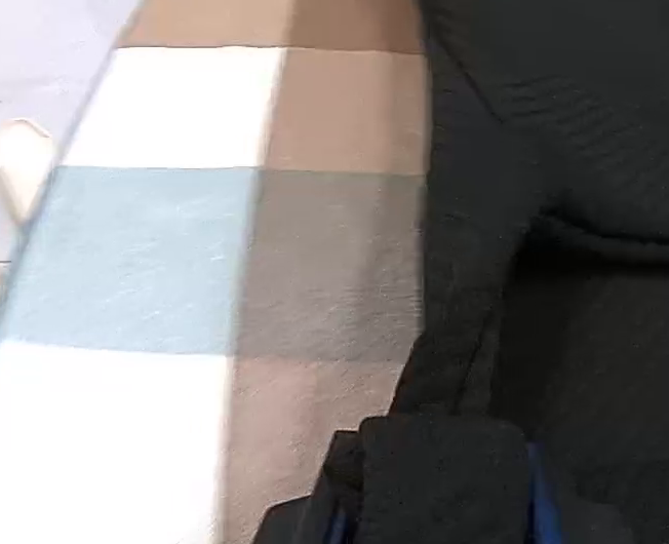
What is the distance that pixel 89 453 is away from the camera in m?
0.148

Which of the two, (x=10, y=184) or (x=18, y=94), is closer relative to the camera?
(x=10, y=184)

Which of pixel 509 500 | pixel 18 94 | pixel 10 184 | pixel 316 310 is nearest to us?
pixel 509 500

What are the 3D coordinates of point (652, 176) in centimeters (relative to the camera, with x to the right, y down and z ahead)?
(10.1, -3.2, 18.5)

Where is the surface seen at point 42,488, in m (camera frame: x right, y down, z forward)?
(-0.075, 0.052, 0.141)

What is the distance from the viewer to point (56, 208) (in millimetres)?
193

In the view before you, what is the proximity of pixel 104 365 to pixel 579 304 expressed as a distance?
0.131 m

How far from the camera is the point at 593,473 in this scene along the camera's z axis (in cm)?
13.9

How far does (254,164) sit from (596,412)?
0.128 meters

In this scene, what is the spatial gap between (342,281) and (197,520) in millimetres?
76

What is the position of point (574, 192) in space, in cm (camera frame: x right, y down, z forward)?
(6.9, -2.4, 17.4)

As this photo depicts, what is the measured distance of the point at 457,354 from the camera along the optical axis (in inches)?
5.21

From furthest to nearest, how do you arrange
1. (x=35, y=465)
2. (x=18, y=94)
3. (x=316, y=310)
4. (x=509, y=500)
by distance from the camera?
(x=18, y=94), (x=316, y=310), (x=35, y=465), (x=509, y=500)

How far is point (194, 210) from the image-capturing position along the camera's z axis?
19.3 centimetres

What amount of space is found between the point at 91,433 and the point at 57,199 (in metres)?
0.083

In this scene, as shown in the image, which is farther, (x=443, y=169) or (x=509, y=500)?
(x=443, y=169)

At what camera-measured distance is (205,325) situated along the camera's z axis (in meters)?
0.169

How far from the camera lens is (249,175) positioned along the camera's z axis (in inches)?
7.95

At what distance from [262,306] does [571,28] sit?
167 mm

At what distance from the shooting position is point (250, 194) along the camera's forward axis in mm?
197

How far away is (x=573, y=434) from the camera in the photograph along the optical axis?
0.145 metres

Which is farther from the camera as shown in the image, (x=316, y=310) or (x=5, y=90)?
(x=5, y=90)

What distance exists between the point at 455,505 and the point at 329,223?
0.105m
